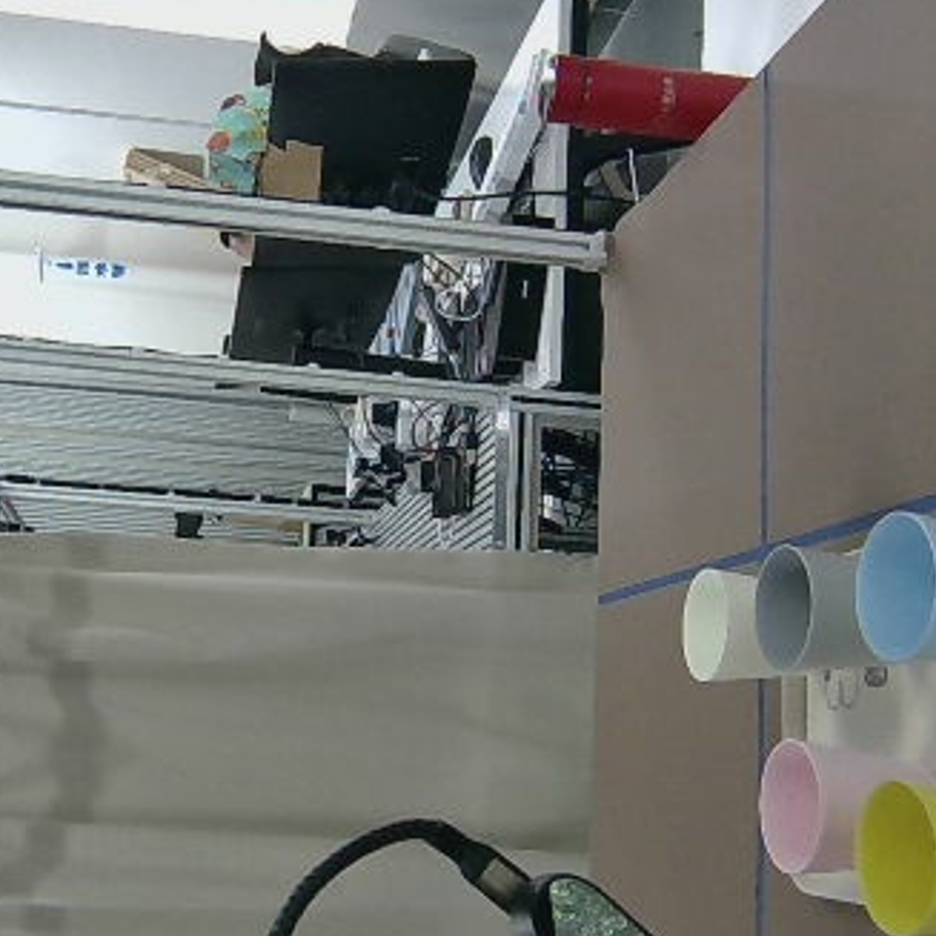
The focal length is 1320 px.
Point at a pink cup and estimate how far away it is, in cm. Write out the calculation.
Position in the image: (817, 782)
Opposite edges: (833, 870), (854, 752)
Size in pixels = sqrt((854 - 833)^2 + (870 - 752)^2) = 120 px
Real size: about 6.6 cm
Depth = focal length * real size / size in pixels = 1320 * 6.6 / 120 = 72.6 cm
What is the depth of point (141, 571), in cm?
195.0
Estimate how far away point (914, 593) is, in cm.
68.4
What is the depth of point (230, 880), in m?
1.88
